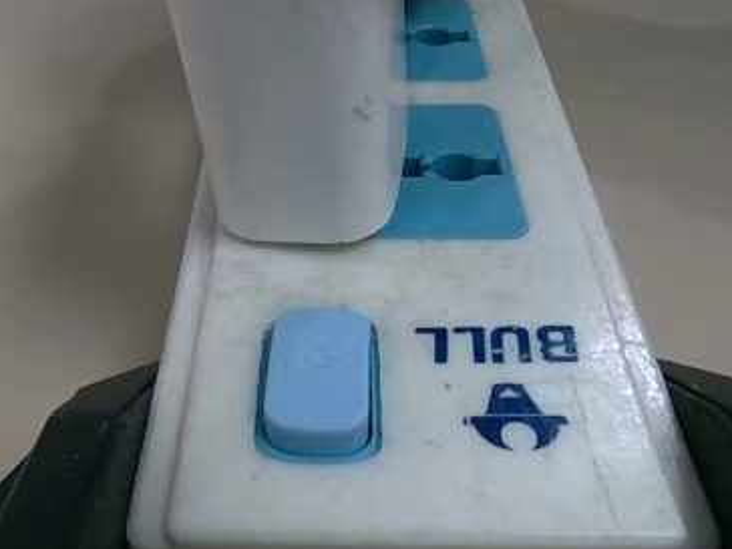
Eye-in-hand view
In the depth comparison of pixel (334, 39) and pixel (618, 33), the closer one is pixel (334, 39).
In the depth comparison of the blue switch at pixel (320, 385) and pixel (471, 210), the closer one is the blue switch at pixel (320, 385).
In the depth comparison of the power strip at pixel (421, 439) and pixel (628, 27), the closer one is the power strip at pixel (421, 439).
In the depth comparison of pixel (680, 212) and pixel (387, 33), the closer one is pixel (387, 33).
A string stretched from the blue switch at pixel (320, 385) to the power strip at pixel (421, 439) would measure one centimetre.
